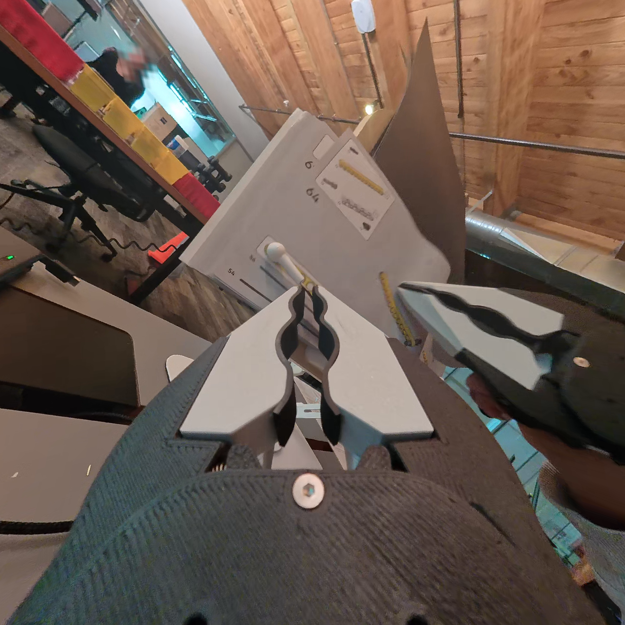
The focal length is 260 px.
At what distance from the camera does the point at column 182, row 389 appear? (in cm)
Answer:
It's about 7.5 cm away.
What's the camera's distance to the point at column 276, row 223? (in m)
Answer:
It's about 0.160 m away.
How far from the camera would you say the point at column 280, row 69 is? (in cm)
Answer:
About 433.8 cm from the camera.
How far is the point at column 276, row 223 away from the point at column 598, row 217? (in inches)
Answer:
That's roughly 151.3 in.
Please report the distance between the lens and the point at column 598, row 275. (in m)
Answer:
It's about 2.131 m away.
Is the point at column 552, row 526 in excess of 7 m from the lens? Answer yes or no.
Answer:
No
